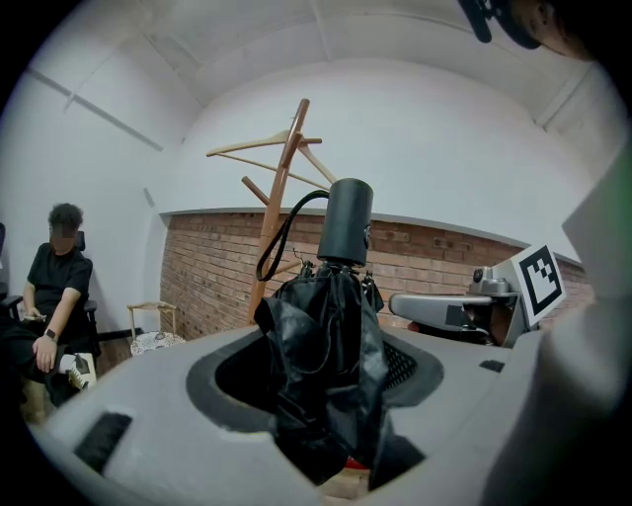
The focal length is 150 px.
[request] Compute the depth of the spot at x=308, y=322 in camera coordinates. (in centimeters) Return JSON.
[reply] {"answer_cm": 7.8}
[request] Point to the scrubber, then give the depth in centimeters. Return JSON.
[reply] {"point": null, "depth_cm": null}
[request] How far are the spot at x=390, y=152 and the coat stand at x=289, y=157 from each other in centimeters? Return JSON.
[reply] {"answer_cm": 56.0}
